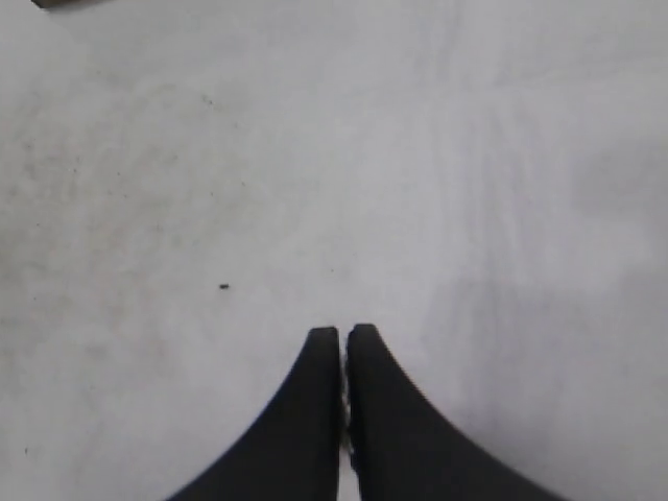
Please tell me whether point (14, 166) or point (394, 86) is farther from the camera. Tell me briefly. -> Point (14, 166) is further.
Who's closer to the camera, point (526, 401) or point (305, 20)? Tell me briefly. -> Point (526, 401) is closer to the camera.
depth of point (314, 123)
In m, please. Round it. Tell me briefly. -> Point (314, 123) sits about 0.23 metres away.
